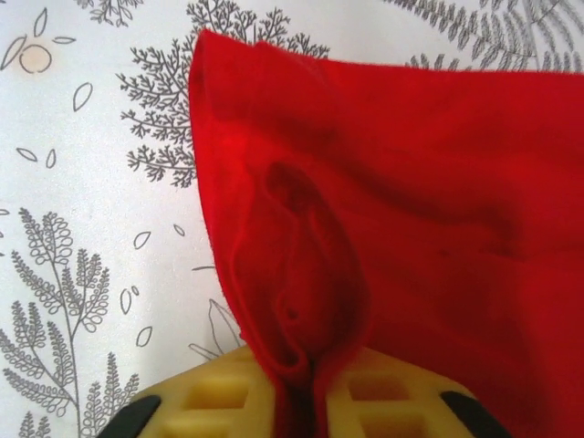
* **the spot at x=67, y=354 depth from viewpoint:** 9 centimetres
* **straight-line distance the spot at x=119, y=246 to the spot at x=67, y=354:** 3 centimetres
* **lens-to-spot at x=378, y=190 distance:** 10 centimetres
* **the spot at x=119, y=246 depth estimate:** 9 centimetres
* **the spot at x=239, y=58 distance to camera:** 10 centimetres
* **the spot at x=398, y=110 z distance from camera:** 10 centimetres
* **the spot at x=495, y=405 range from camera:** 10 centimetres
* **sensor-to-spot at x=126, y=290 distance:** 9 centimetres
